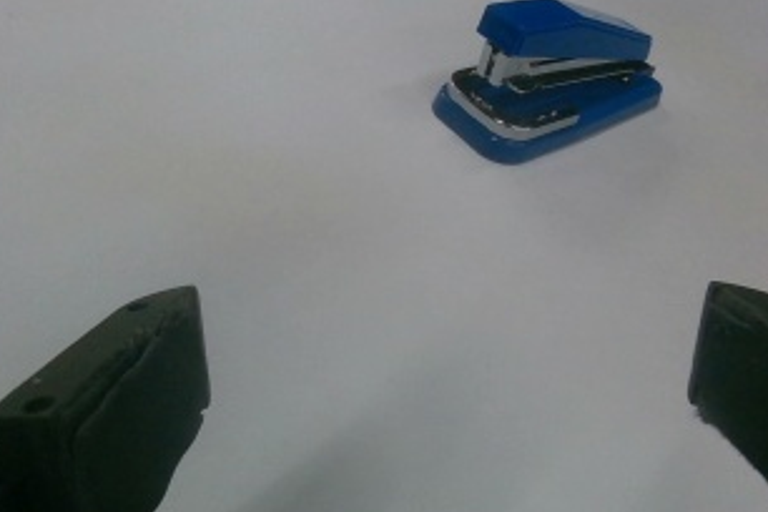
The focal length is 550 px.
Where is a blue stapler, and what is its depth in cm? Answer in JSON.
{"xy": [558, 81], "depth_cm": 25.4}
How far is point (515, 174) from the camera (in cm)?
24.4
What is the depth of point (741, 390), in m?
0.080
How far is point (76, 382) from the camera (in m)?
0.063
